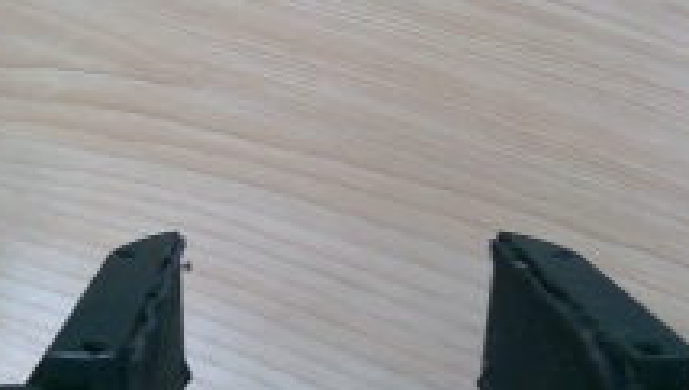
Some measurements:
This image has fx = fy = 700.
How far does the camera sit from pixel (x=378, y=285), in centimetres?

Around 16.8 centimetres.

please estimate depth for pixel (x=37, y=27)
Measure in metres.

Around 0.223 metres.

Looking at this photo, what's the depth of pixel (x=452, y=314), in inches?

Around 6.5 inches.

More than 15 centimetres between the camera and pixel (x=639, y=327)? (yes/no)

No.

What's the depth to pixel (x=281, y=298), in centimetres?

Around 16.5 centimetres.

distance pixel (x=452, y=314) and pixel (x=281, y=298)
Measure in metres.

Around 0.040 metres.

